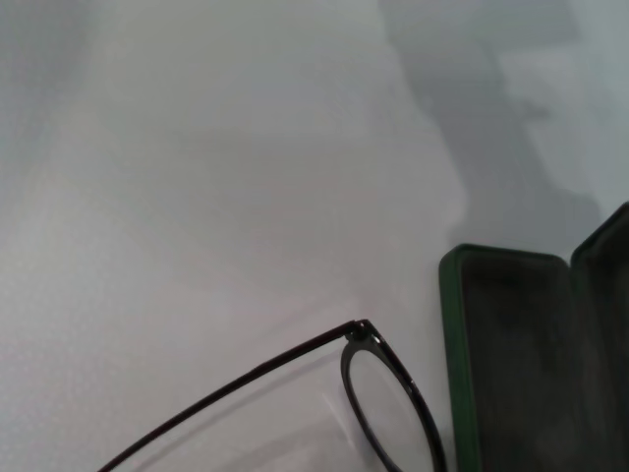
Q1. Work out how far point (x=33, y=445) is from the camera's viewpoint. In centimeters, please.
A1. Looks like 20.9 centimeters.

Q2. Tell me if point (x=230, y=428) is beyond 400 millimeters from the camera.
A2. nope

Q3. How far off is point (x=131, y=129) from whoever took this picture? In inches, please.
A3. 10.4 inches from the camera.

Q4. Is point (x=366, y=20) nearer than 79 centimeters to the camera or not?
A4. yep

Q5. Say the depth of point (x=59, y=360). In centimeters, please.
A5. It's 22.1 centimeters away.

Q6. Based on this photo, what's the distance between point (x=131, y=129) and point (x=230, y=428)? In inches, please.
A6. 5.3 inches

